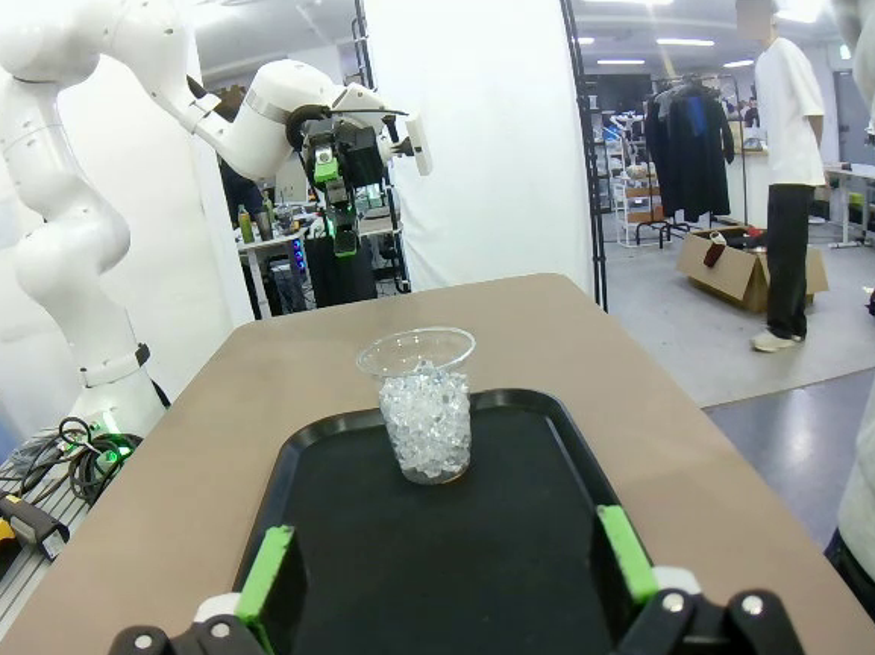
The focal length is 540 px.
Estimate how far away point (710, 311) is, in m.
2.949
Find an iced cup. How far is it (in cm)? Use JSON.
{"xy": [428, 407], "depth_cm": 39.5}
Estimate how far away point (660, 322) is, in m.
2.947
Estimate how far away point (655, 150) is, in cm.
401.0
